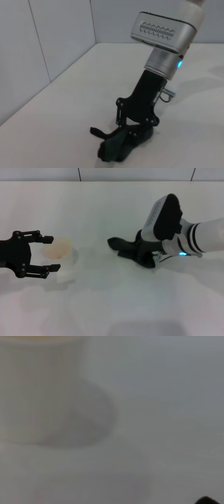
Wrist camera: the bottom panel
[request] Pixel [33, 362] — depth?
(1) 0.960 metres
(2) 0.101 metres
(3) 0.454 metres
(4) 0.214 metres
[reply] 4
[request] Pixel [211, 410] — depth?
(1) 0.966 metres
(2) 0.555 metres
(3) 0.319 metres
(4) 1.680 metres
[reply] 3
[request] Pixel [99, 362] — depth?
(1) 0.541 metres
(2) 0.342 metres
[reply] 2
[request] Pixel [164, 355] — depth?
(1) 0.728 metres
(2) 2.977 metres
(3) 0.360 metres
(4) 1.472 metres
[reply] 3
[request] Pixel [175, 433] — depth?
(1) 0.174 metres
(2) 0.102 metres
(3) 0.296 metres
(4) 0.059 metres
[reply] 3
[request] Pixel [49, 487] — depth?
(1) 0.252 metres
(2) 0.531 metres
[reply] 1
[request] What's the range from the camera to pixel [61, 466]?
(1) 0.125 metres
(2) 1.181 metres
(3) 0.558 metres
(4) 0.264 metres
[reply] 4
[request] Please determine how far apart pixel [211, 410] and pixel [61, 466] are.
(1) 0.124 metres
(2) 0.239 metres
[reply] 1
